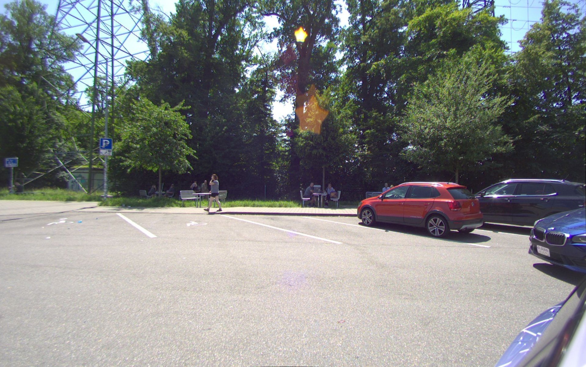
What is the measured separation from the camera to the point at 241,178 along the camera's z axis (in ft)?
94.3

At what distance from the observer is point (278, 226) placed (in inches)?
386

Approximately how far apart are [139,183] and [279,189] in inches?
553

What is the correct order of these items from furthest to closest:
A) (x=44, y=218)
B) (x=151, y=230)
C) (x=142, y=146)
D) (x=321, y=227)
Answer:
(x=142, y=146) > (x=44, y=218) > (x=321, y=227) > (x=151, y=230)

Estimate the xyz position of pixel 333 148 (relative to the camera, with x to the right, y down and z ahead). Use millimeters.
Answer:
(2651, -1805, 17959)

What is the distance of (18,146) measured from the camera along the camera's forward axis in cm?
2630

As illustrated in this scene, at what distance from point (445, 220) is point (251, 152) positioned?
70.0 feet

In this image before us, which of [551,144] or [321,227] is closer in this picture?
[321,227]

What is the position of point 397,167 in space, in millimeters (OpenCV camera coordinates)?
(8525, -924, 23758)

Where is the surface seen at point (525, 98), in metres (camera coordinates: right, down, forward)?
(16.82, -5.60, 21.53)

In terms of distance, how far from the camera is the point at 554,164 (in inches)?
784

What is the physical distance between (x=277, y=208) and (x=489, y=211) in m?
8.51

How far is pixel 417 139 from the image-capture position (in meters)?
18.4

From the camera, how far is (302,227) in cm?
971

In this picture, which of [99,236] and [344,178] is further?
[344,178]

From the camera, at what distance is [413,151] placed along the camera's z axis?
691 inches

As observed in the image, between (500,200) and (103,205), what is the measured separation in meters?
18.2

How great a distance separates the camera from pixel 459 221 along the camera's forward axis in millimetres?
7918

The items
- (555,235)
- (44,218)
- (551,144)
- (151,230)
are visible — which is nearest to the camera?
(555,235)

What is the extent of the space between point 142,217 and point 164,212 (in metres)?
1.73

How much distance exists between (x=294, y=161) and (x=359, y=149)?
250 inches

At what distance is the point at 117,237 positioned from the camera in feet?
25.1

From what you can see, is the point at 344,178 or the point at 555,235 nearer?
the point at 555,235
